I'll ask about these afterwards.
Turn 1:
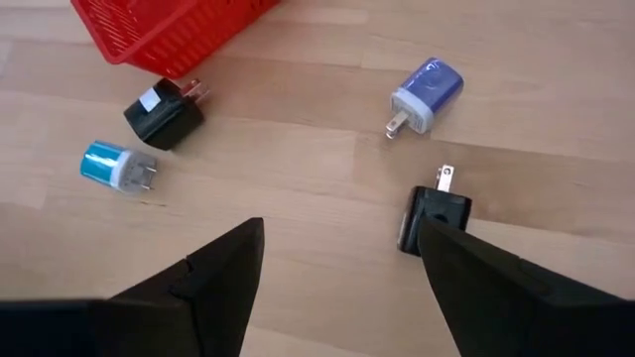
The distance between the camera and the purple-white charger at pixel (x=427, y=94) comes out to 189 mm.
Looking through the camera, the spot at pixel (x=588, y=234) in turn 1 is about 187 mm away.
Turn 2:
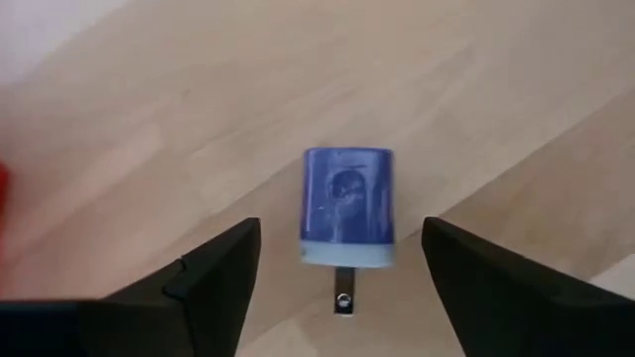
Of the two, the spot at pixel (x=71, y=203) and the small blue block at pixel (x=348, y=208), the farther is the spot at pixel (x=71, y=203).
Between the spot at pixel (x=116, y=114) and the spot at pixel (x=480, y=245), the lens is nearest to the spot at pixel (x=480, y=245).
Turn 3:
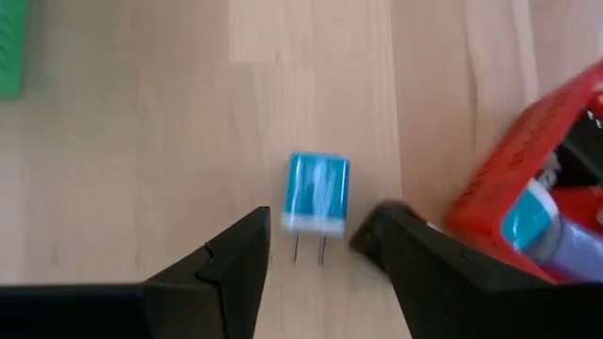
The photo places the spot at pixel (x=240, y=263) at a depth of 70 mm.
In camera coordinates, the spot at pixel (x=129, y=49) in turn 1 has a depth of 199 mm.
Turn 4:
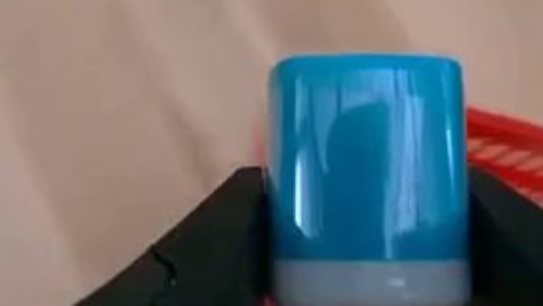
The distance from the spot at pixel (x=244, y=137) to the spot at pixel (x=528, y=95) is 111 mm.
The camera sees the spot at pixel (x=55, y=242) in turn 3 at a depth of 142 mm.
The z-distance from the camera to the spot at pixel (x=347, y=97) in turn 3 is 170 mm.
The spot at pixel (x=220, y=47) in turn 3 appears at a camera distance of 163 mm.
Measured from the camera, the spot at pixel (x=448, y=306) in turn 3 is 65 mm away.
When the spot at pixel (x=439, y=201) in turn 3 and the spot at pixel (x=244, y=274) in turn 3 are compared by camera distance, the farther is the spot at pixel (x=439, y=201) in turn 3.
